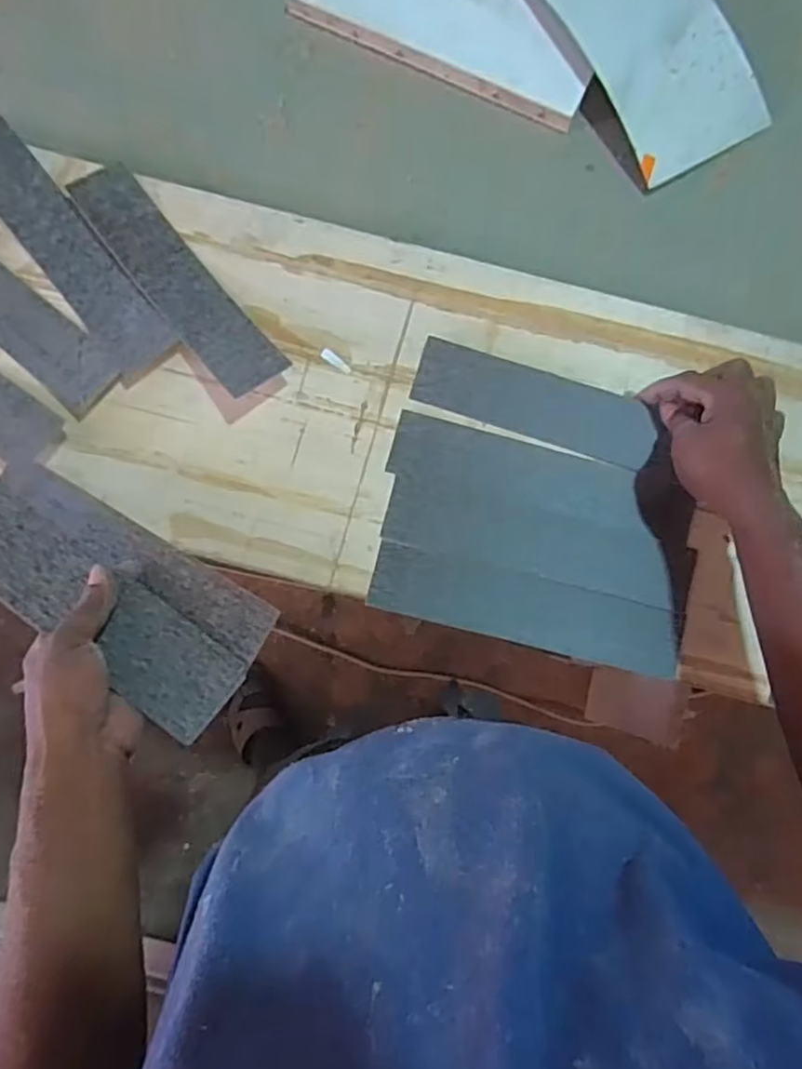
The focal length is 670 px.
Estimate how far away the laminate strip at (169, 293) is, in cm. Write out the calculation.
Edge pixels: (87, 175), (264, 387)
Physical span ≈ 23.2 cm
Span in pixels = sqrt((264 - 87)^2 + (387 - 175)^2) = 276 px
Depth = focal length * physical span / span in pixels = 670 * 23.2 / 276 = 56.3 cm
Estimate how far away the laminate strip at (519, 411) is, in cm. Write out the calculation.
Edge pixels: (418, 368), (656, 442)
Physical span ≈ 21.2 cm
Span in pixels = sqrt((656 - 418)^2 + (442 - 368)^2) = 249 px
Depth = focal length * physical span / span in pixels = 670 * 21.2 / 249 = 57.0 cm
